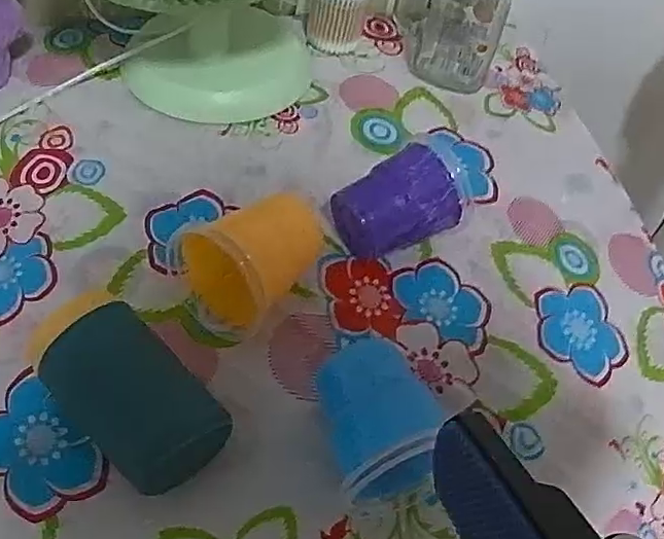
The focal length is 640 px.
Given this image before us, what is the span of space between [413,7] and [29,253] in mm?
430

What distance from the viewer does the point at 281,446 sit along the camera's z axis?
367 millimetres

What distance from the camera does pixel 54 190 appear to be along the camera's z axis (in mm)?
449

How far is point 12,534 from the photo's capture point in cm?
30.1

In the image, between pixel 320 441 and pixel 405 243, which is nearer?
pixel 320 441

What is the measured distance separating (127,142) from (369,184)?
20.7cm

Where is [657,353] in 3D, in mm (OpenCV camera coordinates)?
(264, 68, 456)

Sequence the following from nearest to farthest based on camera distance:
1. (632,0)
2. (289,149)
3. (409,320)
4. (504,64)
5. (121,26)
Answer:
(409,320) → (289,149) → (121,26) → (504,64) → (632,0)

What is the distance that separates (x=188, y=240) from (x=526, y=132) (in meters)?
0.362

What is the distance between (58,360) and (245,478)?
12.7 cm

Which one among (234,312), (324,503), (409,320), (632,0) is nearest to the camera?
(324,503)

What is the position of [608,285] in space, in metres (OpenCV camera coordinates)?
(0.231, 0.016, 0.488)

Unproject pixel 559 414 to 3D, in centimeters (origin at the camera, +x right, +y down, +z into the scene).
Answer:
(16.0, 9.8, 41.0)

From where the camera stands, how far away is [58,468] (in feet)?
1.083

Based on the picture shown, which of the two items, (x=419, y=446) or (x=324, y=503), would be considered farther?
(x=324, y=503)

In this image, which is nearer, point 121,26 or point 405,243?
point 405,243

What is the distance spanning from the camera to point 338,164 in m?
0.515

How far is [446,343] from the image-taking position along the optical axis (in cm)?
42.9

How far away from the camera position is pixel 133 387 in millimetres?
315

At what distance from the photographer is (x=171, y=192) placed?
0.467 meters

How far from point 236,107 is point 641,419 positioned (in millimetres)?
412

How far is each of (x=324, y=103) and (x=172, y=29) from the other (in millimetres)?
160

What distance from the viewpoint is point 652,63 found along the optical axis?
33.13 inches
